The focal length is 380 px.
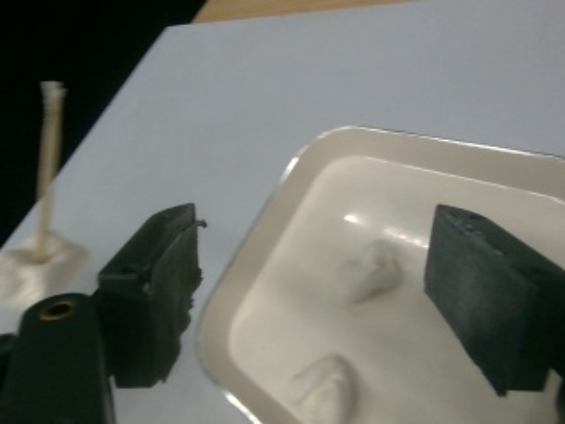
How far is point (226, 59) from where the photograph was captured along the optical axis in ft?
1.178

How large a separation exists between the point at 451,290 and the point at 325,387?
89 mm

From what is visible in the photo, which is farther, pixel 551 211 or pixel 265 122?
pixel 265 122

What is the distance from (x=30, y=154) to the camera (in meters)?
0.631

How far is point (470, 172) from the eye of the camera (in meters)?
0.180

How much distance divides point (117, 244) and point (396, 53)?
24.9 cm

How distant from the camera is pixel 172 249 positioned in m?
0.079

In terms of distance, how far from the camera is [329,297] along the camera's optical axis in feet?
0.622

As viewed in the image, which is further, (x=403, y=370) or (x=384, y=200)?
(x=384, y=200)

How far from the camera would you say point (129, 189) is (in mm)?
335

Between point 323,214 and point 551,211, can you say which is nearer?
point 551,211

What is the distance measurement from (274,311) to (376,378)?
6.2 cm

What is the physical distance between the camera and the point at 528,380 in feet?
0.246

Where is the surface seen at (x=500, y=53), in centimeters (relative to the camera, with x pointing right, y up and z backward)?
(11.9, 8.6, -21.1)

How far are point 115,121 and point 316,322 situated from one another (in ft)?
1.133

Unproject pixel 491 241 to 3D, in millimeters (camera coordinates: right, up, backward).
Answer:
(45, -6, -83)

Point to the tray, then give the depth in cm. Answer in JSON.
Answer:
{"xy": [467, 149], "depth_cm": 17.4}

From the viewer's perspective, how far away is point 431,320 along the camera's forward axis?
0.162 meters
